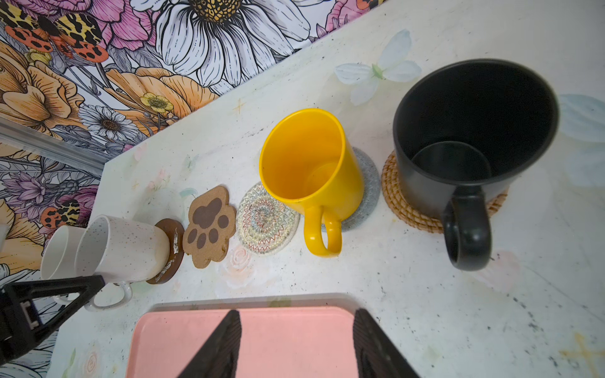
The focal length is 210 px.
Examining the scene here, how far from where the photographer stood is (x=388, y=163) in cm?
24.3

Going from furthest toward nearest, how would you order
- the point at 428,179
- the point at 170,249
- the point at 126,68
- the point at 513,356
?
the point at 126,68, the point at 170,249, the point at 513,356, the point at 428,179

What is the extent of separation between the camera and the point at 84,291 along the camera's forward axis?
26.1 centimetres

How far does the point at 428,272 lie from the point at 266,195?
0.213 m

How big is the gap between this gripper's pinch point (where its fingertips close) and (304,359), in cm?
17.3

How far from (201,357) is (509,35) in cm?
37.1

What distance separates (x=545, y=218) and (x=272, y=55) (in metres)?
0.442

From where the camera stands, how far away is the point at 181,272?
0.357 meters

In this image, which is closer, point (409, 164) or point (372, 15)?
point (409, 164)

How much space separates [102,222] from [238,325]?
1.198 ft

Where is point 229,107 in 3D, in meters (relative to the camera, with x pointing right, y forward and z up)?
(-0.133, 0.424, 0.173)

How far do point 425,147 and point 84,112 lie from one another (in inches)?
28.28

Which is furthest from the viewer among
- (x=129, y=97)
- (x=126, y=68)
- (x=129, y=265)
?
(x=129, y=97)

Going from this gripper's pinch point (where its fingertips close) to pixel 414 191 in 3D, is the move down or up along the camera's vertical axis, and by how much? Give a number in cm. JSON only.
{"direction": "up", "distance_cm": 5.7}

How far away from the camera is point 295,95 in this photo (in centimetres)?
34.9

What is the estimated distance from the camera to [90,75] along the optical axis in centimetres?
42.4

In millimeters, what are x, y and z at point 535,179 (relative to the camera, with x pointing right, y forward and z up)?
(209, 185, 17)

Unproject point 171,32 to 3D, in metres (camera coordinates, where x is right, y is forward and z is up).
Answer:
(-0.213, 0.363, 0.269)

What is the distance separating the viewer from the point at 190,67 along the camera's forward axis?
0.420m

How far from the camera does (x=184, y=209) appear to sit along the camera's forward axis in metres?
0.400

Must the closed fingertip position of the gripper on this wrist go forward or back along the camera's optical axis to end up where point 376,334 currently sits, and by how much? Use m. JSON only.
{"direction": "back", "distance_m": 0.019}

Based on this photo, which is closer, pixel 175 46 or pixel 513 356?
pixel 513 356

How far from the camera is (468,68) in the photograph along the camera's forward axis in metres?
0.139

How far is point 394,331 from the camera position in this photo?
20.1 cm

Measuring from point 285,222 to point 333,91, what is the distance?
196 millimetres

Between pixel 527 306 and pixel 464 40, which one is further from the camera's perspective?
pixel 464 40

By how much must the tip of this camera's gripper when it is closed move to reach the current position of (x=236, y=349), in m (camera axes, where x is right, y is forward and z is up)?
(-0.023, -0.008, -0.006)
